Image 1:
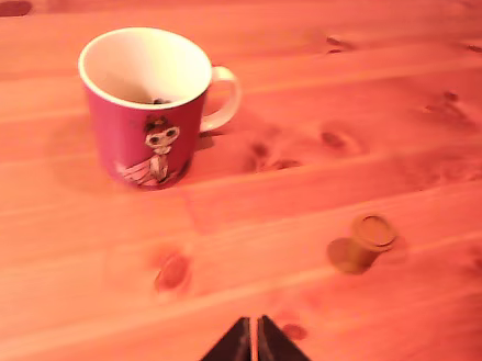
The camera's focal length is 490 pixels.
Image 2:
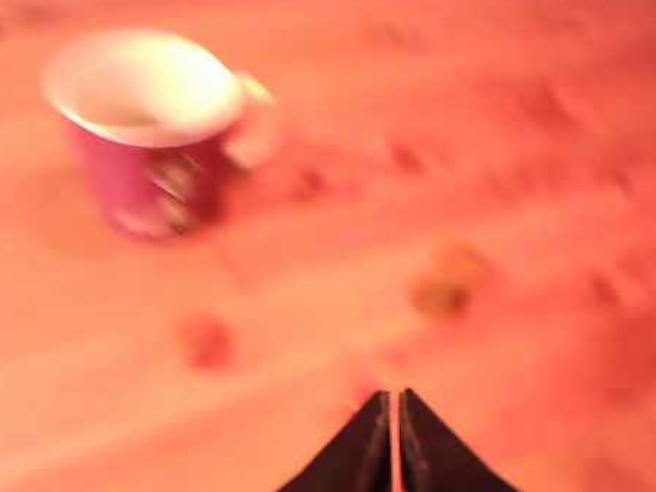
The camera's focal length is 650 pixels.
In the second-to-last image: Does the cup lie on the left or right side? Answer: left
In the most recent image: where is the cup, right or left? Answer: left
